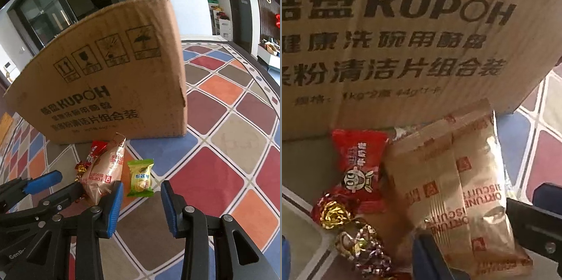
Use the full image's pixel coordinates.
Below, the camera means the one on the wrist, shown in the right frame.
From where the camera is, is the cardboard box at (324, 4) the more distant one compared to the tan biscuit pack at (460, 203)?
[A] No
[B] Yes
-> [A] No
What's the distance from my viewpoint to the red candy packet at (360, 166)?
[A] 15.1 cm
[B] 30.1 cm
-> [A] 15.1 cm
How far off is point (388, 14) from whoever took this picture?
[A] 10.8 cm
[B] 15.3 cm
-> [A] 10.8 cm
Which one is less deep in the scene, point (372, 197) or point (436, 5)?
[A] point (372, 197)
[B] point (436, 5)
-> [B] point (436, 5)
In this picture, how far from the camera is point (362, 168)?
[A] 7.3 cm
[B] 15.1 cm
-> [B] 15.1 cm
Now find how far the red candy packet at (360, 166) is from the cardboard box at (324, 4).
[A] 3.7 cm
[B] 8.1 cm
[C] 17.5 cm
-> [B] 8.1 cm
What's the distance to point (485, 128) from the camera position?
[A] 14.5 cm
[B] 9.8 cm
[C] 6.6 cm
-> [A] 14.5 cm
Calculate the distance from point (555, 239) to point (388, 14).
[A] 10.5 cm
[B] 16.0 cm
-> [A] 10.5 cm
